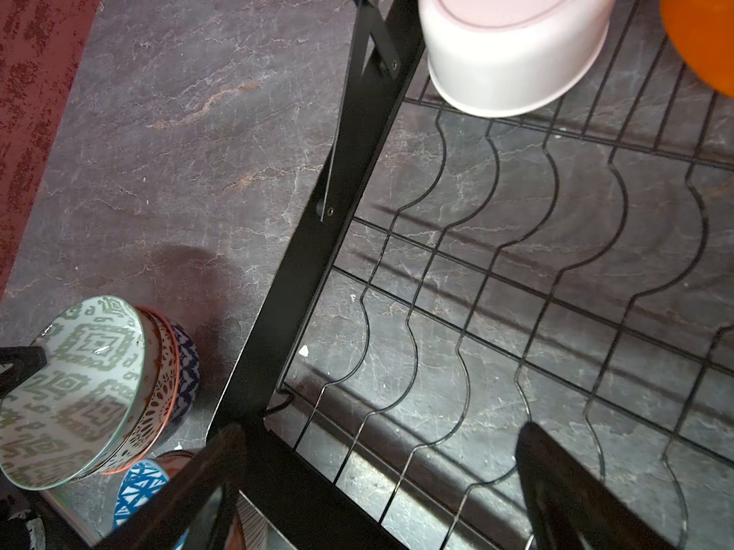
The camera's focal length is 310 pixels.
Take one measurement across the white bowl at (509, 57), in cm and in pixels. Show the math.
True span ~ 9.5 cm
Opposite edges: (427, 58), (596, 58)
Span in the image = 596 - 427 = 169 px
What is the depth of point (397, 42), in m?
0.20
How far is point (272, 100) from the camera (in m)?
0.31
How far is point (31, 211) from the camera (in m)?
0.45
